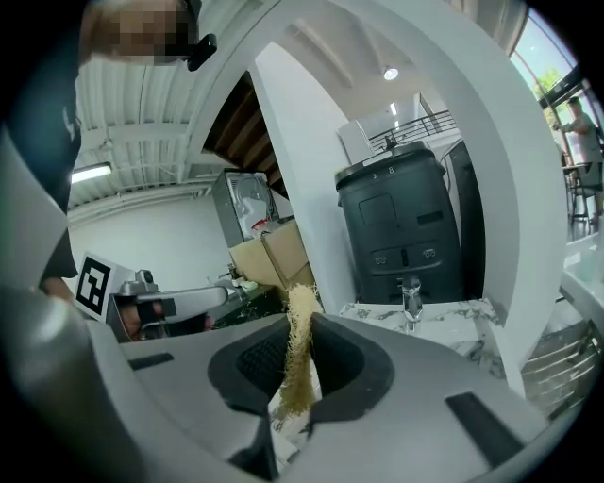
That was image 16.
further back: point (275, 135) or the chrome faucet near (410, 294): Point (275, 135).
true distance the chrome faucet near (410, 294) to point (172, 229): 137.8 inches.
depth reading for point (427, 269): 21.1 inches.
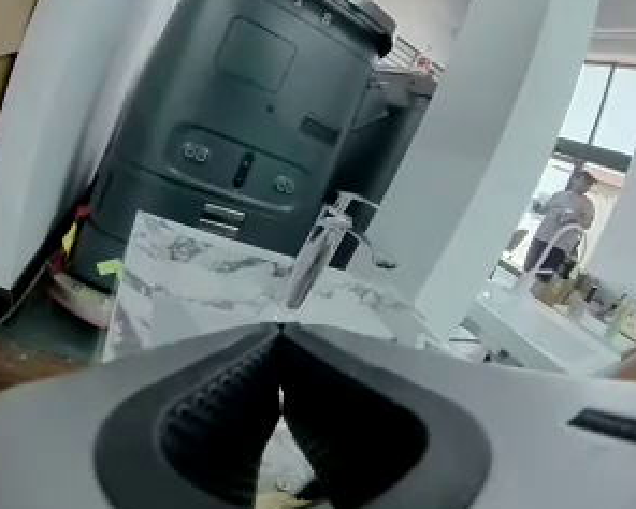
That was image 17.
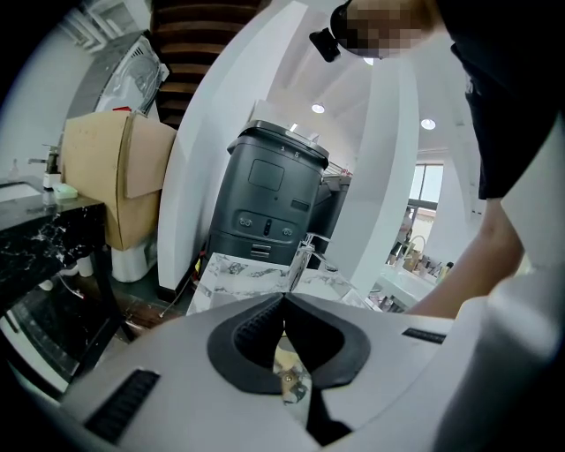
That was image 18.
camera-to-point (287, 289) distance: 13.8 inches.
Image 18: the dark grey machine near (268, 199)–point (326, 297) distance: 19.4 inches.
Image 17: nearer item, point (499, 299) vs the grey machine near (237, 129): The grey machine near (237, 129).
